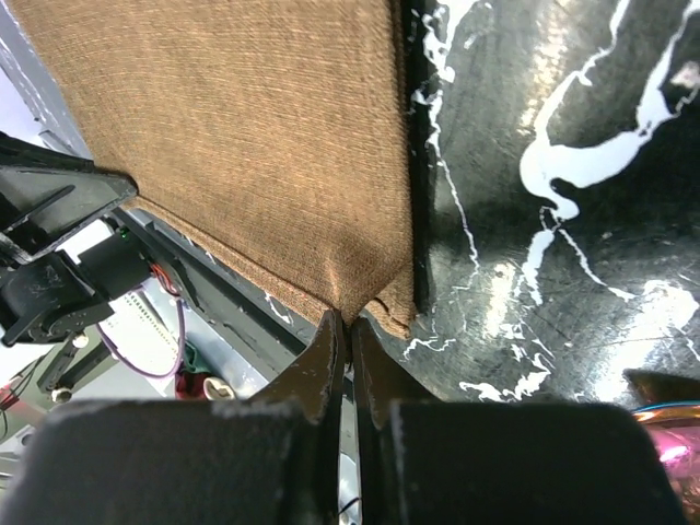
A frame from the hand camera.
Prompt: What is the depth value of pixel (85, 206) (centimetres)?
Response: Maybe 27.4 cm.

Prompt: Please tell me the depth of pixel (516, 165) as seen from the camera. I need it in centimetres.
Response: Looks like 9.8 cm.

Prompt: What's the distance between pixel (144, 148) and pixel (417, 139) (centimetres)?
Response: approx 19.5 cm

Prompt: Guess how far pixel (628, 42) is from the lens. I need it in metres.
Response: It's roughly 0.070 m from the lens.

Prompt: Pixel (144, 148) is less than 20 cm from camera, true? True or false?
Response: False

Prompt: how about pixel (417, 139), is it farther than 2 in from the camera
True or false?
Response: True

